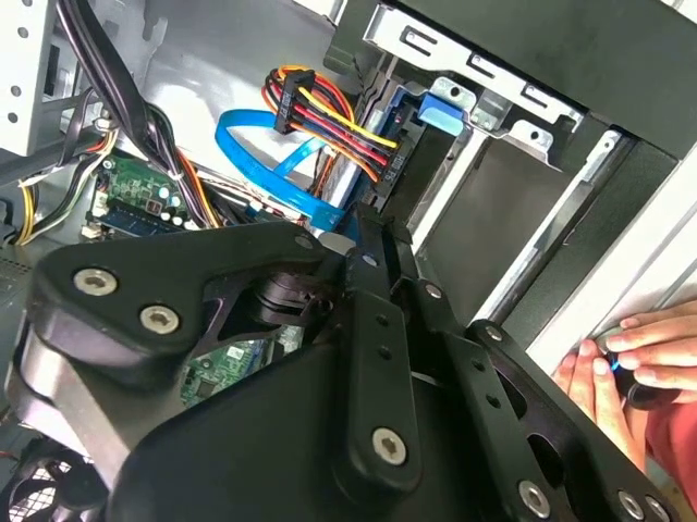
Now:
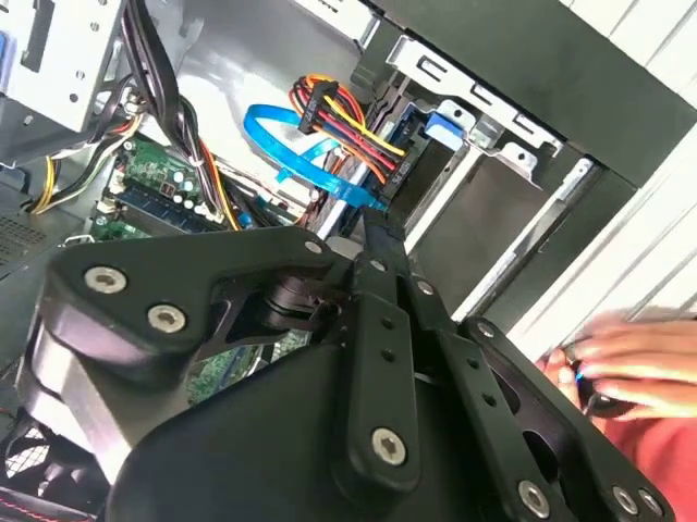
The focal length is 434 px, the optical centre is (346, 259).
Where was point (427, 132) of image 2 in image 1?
[421, 117]
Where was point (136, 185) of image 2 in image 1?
[120, 205]
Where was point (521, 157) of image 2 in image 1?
[534, 135]
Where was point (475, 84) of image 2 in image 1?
[472, 54]
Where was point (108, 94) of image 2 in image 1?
[72, 111]
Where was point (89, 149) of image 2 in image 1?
[67, 171]
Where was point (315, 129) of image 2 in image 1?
[293, 128]
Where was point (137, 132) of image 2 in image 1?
[116, 148]
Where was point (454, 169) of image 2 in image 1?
[457, 156]
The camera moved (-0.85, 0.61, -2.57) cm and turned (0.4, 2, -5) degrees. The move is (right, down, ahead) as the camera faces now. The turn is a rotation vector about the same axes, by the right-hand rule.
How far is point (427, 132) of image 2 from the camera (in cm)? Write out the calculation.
In image 1: (421, 117)
Lens distortion: small
Corrected for the turn = (421, 117) rotated by (-0.4, -2, 5) degrees = (417, 128)
Parallax in x = 417 - 427 = -10 px
Pixels from centre = 417 - 346 = 71 px
Depth = (focal length · move right - pixels from centre · move ahead) / parallax = (434 · (-0.85) - 71 · (-2.57)) / (-10) = (-368.9 - (-182.47)) / (-10) = -186.43 / (-10) = 18.6 cm
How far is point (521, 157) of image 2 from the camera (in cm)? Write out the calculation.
In image 1: (534, 135)
Lens distortion: small
Corrected for the turn = (534, 135) rotated by (-0.4, -2, 5) degrees = (526, 156)
Parallax in x = 526 - 521 = 5 px, too small to triangulate
Estimated depth ≈ 19.3 cm
